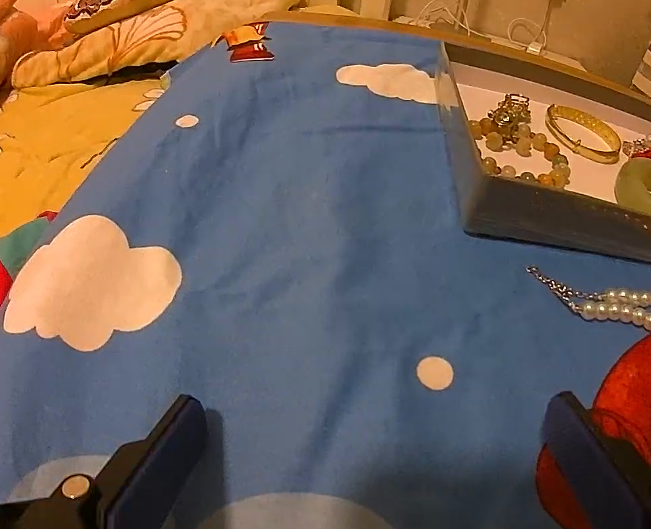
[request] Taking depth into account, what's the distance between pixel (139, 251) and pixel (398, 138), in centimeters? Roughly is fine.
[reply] about 15 centimetres
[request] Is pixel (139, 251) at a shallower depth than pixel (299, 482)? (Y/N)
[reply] N
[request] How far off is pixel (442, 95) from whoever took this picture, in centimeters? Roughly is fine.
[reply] about 24 centimetres
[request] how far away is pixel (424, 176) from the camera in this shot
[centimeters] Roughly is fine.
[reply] about 20 centimetres
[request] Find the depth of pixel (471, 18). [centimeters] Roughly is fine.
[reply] about 89 centimetres
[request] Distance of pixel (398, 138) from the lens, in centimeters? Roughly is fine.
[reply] about 22 centimetres
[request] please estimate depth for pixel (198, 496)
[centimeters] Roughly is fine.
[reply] about 10 centimetres
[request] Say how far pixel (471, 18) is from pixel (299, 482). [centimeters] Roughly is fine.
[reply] about 111 centimetres
